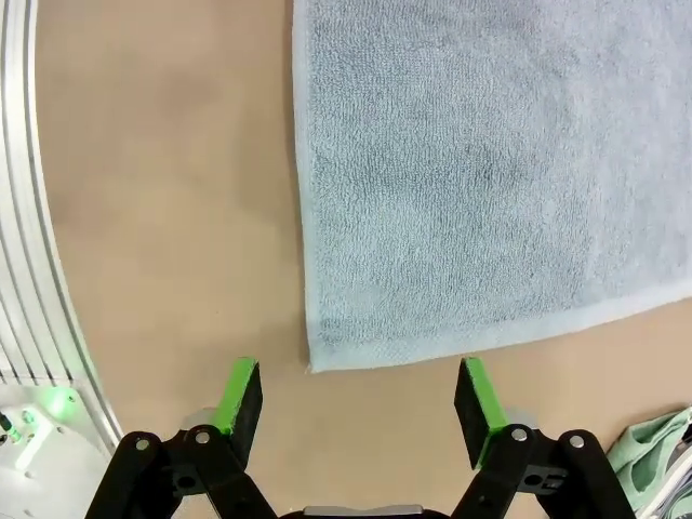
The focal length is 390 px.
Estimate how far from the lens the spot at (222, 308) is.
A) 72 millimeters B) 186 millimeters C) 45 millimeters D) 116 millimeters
B
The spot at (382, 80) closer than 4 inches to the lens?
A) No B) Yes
A
